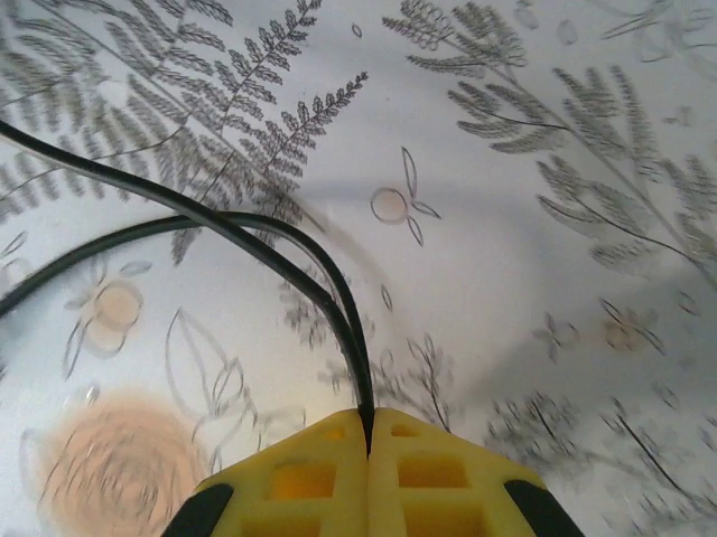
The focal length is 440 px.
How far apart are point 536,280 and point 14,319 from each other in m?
0.122

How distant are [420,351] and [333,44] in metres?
0.074

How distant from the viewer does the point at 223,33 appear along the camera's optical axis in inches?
3.89

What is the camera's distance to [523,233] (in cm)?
10.3

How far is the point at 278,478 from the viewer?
7.0 cm

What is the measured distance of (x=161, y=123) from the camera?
0.325 ft

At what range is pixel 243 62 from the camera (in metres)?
0.099

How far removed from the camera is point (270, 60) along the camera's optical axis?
99 millimetres

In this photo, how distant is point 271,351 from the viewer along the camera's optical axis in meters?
0.102

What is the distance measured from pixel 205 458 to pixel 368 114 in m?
0.089

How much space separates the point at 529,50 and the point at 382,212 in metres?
0.051

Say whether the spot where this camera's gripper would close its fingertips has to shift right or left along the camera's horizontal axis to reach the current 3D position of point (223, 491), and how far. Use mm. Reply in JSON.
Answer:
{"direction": "left", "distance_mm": 21}

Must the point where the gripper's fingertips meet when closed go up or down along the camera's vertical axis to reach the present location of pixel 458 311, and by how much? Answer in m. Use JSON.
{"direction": "up", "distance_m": 0.025}

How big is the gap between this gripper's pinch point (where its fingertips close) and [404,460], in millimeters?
23

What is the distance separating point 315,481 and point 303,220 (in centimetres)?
5.5

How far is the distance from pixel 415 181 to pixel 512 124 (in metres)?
0.026

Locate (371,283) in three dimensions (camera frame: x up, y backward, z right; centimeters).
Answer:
(-0.4, -10.2, 0.2)

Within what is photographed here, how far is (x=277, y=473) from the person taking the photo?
69mm

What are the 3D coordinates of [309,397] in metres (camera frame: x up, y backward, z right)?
(-0.030, -0.103, -0.012)

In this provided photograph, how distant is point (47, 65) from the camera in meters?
0.098

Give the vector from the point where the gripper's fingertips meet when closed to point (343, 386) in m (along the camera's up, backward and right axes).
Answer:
(0.008, -0.009, -0.005)

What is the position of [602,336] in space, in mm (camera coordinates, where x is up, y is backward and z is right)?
(-16, -104, 58)
